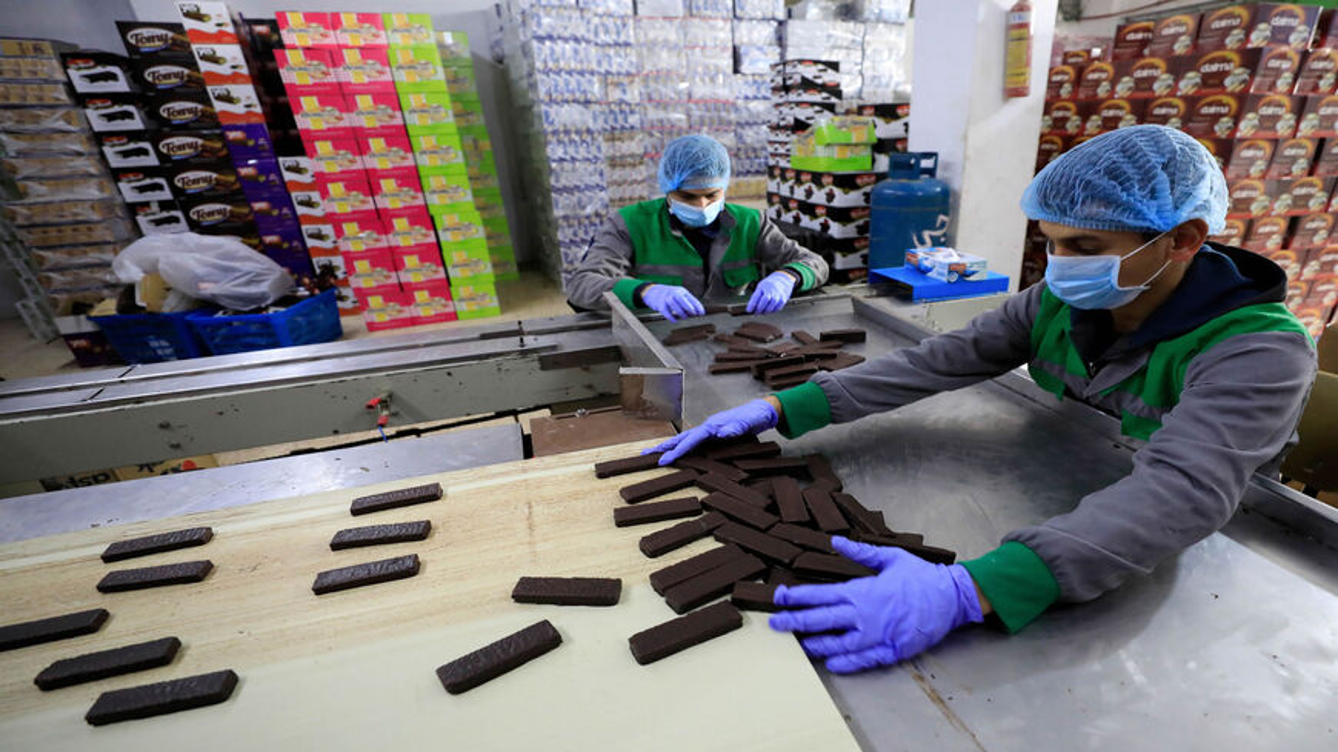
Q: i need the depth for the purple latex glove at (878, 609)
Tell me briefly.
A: About 0.595 meters.
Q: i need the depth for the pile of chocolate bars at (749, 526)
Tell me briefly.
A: About 0.723 meters.
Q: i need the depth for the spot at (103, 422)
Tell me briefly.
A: About 1.059 meters.
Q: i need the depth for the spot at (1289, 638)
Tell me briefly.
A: About 0.577 meters.
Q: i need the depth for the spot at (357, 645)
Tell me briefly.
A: About 0.601 meters.
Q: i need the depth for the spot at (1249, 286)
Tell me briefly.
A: About 0.701 meters.
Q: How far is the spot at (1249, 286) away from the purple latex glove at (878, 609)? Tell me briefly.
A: 0.514 meters or so.
